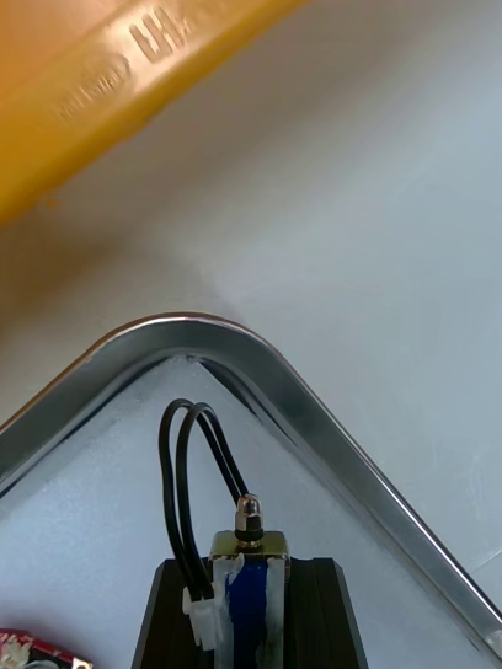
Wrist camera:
Question: Distance of point 386,245 from the lens in millimetres?
Answer: 175

Question: What depth does the camera see point 342,469 at in millimetres?
Answer: 153

Question: In the actual world, point 342,469 is how far from point 386,245 in millimetres?
Answer: 81

Question: What distance is point 111,588 from the camera at in millimetres?
Answer: 178

Question: In the actual world, point 180,170 is how far from point 436,143 in millimetres?
Answer: 91

Question: What depth would a depth sensor at the camera report for point 436,143 in millimetres?
Answer: 172

